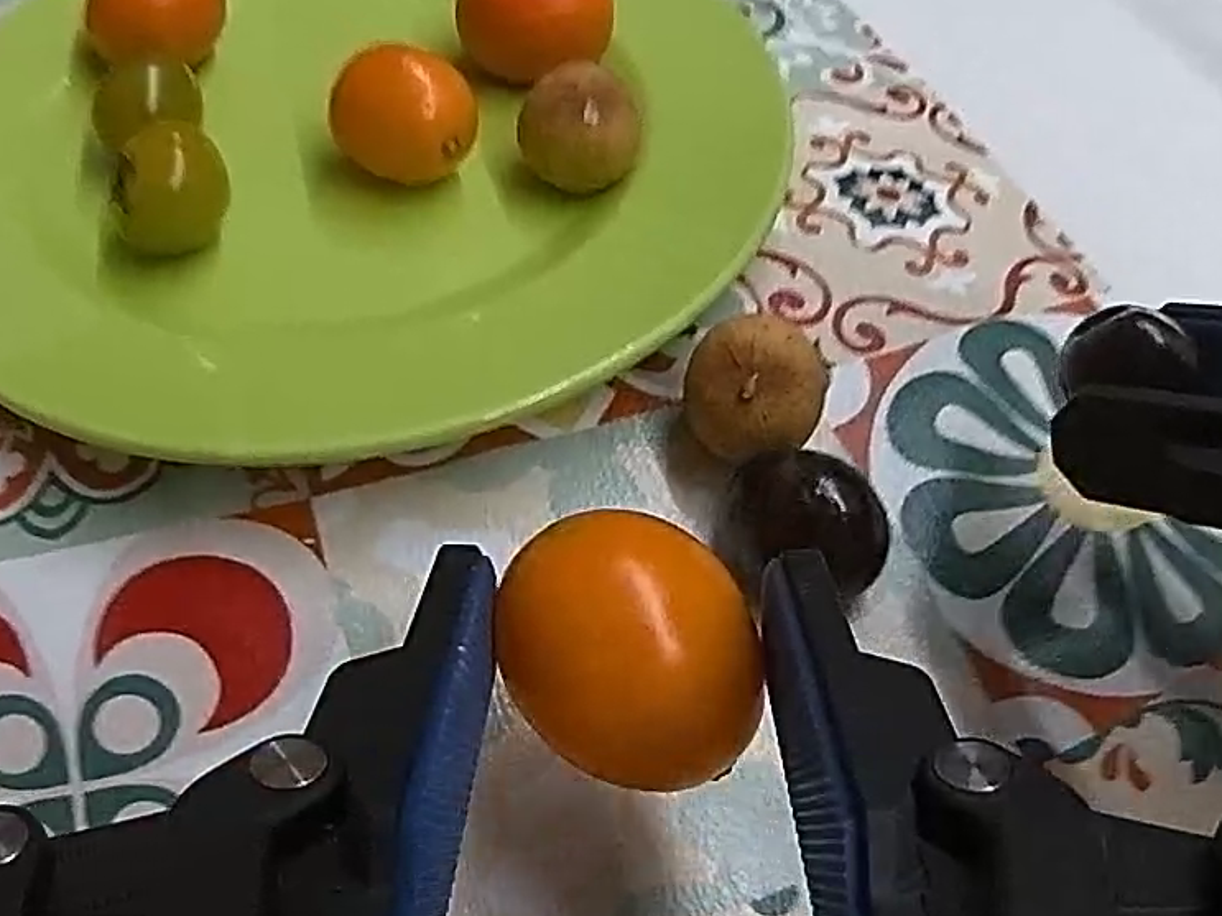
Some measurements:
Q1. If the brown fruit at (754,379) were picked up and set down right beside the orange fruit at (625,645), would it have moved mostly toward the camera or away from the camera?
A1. toward the camera

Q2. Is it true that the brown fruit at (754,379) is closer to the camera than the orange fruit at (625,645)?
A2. no

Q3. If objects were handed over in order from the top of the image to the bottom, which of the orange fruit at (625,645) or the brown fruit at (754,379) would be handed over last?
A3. the orange fruit

